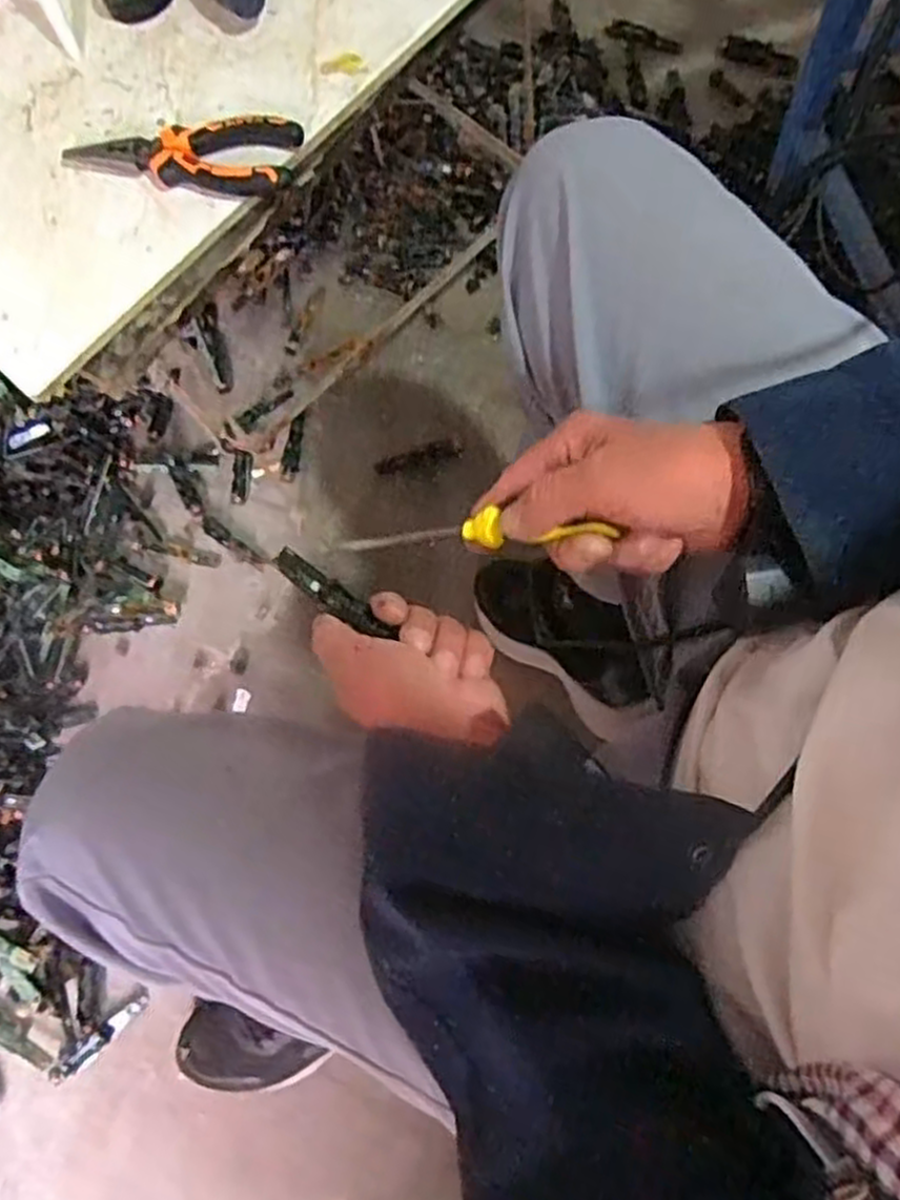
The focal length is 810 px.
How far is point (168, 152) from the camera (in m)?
0.522
